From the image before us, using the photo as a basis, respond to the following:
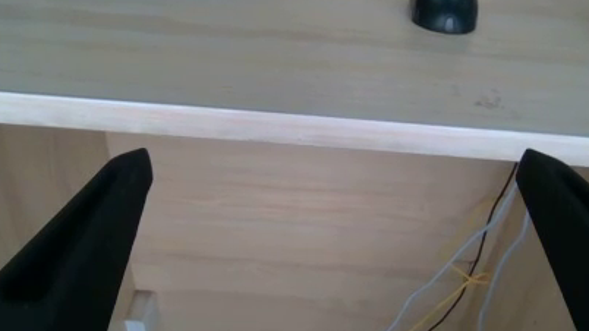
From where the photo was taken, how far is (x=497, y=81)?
11.81 inches

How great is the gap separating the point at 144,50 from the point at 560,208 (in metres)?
0.261

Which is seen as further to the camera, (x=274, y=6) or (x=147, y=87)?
(x=274, y=6)

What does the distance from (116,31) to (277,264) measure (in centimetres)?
71.7

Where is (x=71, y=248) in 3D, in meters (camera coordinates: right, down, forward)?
(-0.043, 0.016, 0.091)

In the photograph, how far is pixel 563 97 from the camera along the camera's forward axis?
0.285 meters

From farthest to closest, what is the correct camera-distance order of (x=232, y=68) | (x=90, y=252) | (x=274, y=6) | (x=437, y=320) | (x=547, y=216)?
(x=437, y=320)
(x=274, y=6)
(x=232, y=68)
(x=547, y=216)
(x=90, y=252)

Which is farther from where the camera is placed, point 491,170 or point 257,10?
point 491,170

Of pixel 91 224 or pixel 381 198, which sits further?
pixel 381 198

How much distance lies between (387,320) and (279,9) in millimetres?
858

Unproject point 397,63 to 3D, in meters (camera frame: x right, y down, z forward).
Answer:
(0.067, -0.066, 0.312)

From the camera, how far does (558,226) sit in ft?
0.355

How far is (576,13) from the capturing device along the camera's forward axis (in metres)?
0.435

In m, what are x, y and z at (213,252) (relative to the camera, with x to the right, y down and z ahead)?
(-0.167, 0.177, 0.954)

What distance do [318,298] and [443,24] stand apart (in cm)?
77.4

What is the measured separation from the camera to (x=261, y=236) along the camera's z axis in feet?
3.034

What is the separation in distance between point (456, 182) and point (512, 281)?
0.670ft

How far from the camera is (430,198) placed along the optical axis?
85.5 centimetres

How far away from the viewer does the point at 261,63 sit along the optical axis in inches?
11.64

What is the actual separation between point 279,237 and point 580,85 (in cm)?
68.6

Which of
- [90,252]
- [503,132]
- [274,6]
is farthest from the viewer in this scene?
[274,6]

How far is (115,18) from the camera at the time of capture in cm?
34.2

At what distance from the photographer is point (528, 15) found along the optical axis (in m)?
0.419
